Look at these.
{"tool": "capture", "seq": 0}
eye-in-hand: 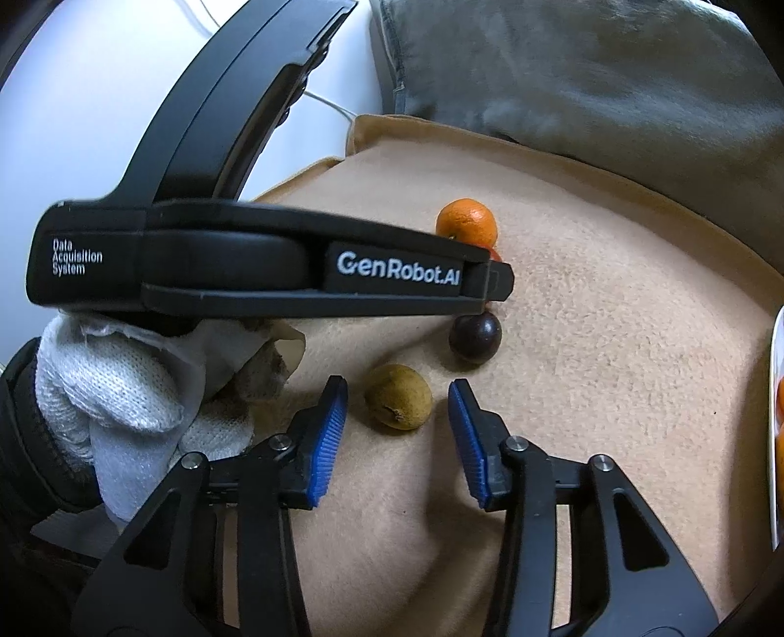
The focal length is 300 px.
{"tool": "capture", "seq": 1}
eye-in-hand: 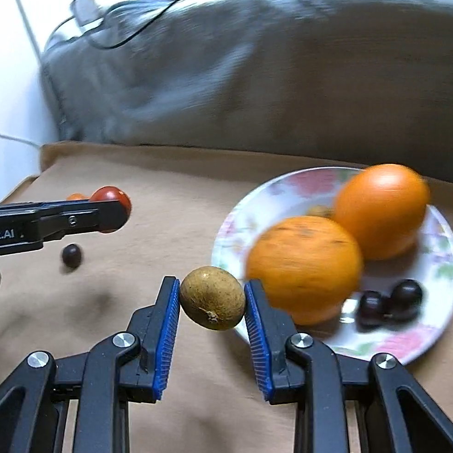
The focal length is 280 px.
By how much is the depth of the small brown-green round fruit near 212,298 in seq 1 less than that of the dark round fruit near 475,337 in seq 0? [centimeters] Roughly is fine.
2 cm.

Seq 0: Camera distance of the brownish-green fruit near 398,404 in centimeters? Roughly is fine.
Approx. 11 cm.

